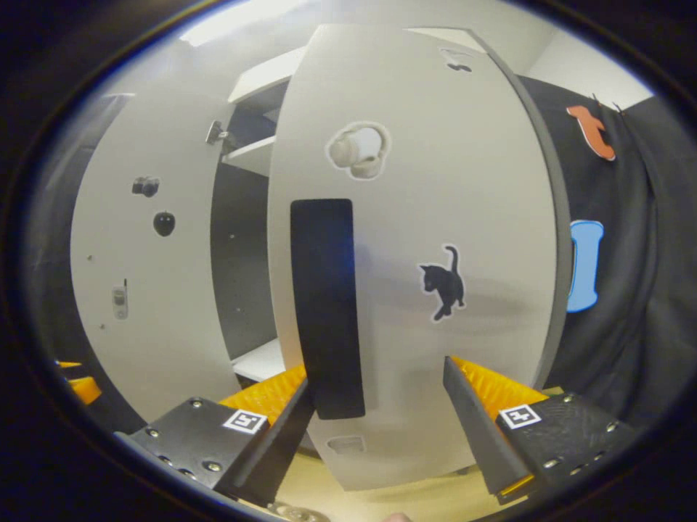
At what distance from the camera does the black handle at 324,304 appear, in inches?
About 4.3 in.
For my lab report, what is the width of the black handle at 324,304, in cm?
Somewhere near 3.0 cm.
